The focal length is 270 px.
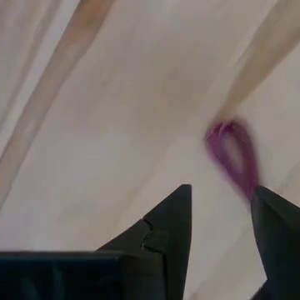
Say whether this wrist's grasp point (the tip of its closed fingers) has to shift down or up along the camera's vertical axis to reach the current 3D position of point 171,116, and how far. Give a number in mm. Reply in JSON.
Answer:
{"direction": "up", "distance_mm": 43}

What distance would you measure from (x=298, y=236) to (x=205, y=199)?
0.144 metres

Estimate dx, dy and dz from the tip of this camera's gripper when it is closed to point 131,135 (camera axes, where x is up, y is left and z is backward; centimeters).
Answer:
(3.0, 3.9, -7.8)

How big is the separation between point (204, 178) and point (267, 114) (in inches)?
2.59

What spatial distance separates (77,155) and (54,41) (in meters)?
0.069

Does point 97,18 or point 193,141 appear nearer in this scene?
point 97,18

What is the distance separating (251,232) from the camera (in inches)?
8.44

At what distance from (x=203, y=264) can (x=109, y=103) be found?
14.8cm

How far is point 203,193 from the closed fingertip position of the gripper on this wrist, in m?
0.096

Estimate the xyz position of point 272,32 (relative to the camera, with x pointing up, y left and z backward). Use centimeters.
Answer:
(8.0, -8.3, -17.2)

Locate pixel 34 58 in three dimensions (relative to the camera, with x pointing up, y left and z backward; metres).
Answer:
(0.052, 0.065, -0.167)

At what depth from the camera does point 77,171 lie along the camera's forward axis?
0.616ft

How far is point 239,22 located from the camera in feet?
0.553

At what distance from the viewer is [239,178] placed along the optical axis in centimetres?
19.9

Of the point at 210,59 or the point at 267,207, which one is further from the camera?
the point at 210,59

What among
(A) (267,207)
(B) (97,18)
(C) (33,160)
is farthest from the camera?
(C) (33,160)

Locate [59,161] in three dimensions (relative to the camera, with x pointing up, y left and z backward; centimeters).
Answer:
(-0.7, 5.7, -18.5)

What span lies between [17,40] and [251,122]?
155 millimetres

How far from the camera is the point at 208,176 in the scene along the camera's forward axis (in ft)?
0.646

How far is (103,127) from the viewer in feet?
0.595

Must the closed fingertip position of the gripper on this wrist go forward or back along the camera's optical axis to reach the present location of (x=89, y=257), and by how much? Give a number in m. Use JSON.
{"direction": "back", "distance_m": 0.070}

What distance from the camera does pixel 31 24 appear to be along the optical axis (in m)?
0.163

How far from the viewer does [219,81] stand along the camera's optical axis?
17.8cm

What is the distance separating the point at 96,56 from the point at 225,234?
0.531 feet

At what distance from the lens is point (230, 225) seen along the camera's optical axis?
8.29 inches

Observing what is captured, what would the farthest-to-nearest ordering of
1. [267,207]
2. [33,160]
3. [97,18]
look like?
[33,160] > [97,18] > [267,207]
